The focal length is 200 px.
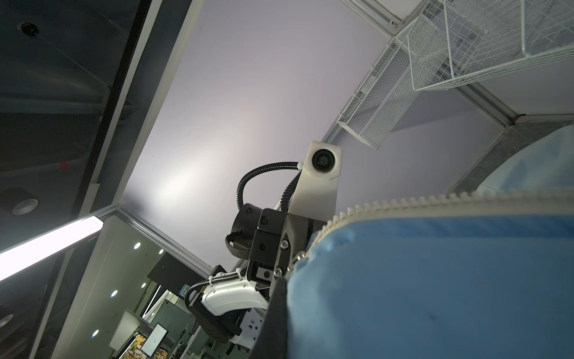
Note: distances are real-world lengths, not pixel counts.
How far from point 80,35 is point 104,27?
22.4 centimetres

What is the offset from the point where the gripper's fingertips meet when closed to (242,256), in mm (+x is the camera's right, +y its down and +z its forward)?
(-59, 50, 163)

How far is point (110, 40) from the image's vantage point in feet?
6.845

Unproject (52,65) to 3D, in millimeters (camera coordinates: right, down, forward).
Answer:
(-2117, -894, 1792)

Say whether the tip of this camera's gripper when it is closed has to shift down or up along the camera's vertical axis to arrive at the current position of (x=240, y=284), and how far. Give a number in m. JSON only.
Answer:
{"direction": "down", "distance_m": 0.139}

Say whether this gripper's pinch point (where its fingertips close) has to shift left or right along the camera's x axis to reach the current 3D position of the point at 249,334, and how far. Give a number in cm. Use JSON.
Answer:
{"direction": "left", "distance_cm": 9.3}

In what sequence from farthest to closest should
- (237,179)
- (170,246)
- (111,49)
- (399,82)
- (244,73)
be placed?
(111,49) > (170,246) > (237,179) > (244,73) > (399,82)

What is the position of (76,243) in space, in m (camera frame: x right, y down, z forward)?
(-0.663, 0.206, 0.624)

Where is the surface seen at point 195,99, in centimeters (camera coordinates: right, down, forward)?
(-32.6, -23.7, 69.4)

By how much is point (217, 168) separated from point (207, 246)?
310mm

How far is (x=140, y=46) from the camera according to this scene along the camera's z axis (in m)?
1.682

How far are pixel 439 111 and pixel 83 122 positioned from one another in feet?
9.725

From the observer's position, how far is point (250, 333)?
47.1cm

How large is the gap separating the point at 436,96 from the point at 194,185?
2.809 feet

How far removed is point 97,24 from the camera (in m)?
2.003

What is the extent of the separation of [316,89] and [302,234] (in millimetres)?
558

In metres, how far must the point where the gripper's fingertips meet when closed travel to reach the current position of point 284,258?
0.077

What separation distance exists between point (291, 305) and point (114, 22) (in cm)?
305.3

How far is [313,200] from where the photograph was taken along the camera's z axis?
18.6 cm

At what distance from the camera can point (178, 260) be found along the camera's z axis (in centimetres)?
89.6

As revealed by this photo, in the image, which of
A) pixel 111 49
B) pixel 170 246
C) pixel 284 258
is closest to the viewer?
pixel 284 258

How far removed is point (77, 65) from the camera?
1960 millimetres

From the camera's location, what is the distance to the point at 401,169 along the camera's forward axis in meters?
0.655

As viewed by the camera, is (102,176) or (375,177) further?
(102,176)

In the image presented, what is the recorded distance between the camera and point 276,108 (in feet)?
2.180

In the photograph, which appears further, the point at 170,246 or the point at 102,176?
the point at 102,176

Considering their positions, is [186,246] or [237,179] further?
[186,246]
